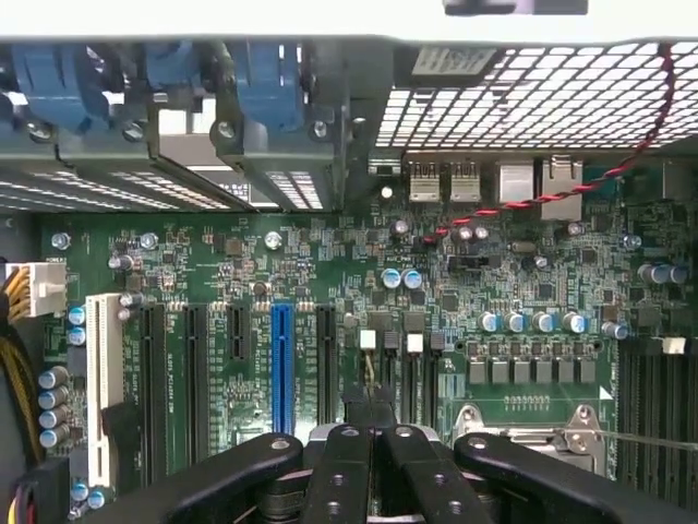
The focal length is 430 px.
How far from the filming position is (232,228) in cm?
20.4

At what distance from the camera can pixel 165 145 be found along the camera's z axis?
9.8 cm

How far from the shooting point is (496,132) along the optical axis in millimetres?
144

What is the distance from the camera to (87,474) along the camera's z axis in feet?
0.66

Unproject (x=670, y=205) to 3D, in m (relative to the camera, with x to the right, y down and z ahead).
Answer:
(0.156, -0.030, 0.206)

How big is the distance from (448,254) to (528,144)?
6.4cm

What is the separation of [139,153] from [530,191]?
14.7 centimetres

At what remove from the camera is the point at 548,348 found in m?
0.20

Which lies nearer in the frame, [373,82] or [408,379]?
[373,82]

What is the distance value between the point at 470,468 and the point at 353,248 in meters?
0.12

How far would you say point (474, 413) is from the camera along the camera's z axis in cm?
20.5

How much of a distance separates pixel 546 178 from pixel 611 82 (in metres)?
0.08

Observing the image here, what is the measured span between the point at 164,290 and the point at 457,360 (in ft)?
0.47

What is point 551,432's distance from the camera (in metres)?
0.20

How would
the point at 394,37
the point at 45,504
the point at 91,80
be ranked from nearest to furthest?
the point at 394,37
the point at 91,80
the point at 45,504

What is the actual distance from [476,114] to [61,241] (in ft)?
0.63

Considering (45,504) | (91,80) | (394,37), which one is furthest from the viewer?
(45,504)

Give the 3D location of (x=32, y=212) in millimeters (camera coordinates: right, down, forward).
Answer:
(-148, -26, 199)

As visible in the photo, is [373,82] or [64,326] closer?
[373,82]

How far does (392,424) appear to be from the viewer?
12.1cm

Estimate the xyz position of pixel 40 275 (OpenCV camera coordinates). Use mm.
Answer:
(-133, 4, 185)

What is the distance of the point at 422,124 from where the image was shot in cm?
13.4
